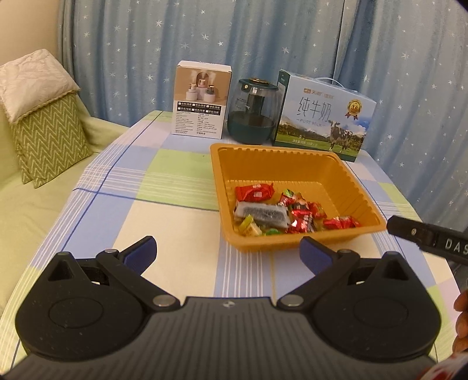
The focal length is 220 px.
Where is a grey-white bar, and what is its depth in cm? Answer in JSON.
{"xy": [262, 215], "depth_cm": 32.0}
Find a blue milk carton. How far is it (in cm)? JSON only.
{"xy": [322, 114], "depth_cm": 51.4}
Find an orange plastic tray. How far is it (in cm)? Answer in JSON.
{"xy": [360, 187], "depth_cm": 35.5}
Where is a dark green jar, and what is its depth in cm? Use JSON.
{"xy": [254, 111], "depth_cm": 51.0}
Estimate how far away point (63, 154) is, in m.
0.823
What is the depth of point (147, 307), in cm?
5.6
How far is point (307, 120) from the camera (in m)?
0.526
